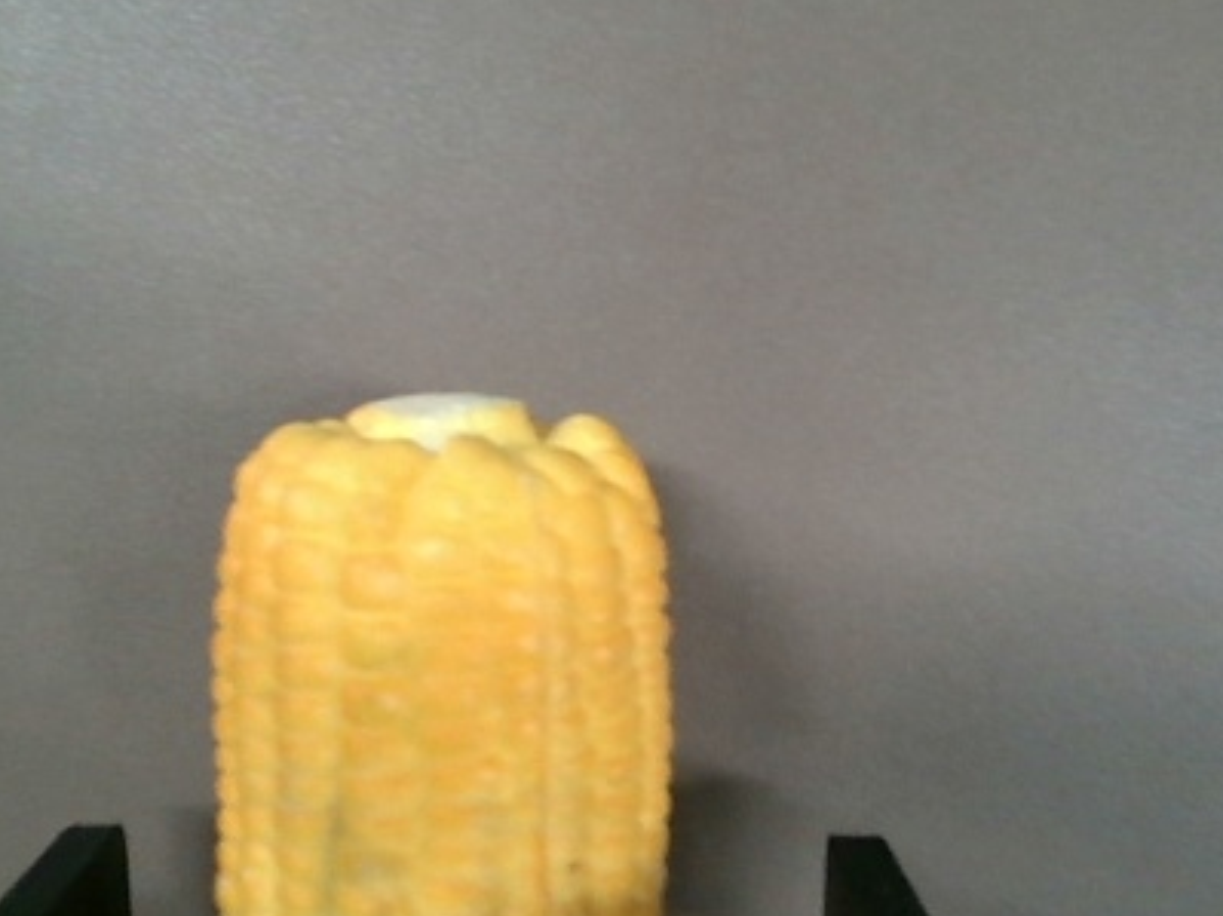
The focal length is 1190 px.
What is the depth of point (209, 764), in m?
0.164
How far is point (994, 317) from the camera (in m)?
0.157
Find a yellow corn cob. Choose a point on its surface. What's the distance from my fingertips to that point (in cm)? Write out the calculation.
Where the fingertips would meet: pixel (487, 862), depth ≈ 16.4 cm
Yellow corn cob: pixel (439, 654), depth ≈ 11.7 cm
Ahead = object depth − fingertip depth = 11.7 − 16.4 = -4.7 cm
Right of the fingertips ≈ -0.2 cm
Down from the fingertips ≈ -3.8 cm
Straight-line distance = √(ahead² + right² + down²) = √((-4.7)² + (-0.2)² + (-3.8)²) = 6.0 cm
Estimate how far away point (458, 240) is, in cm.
15.9
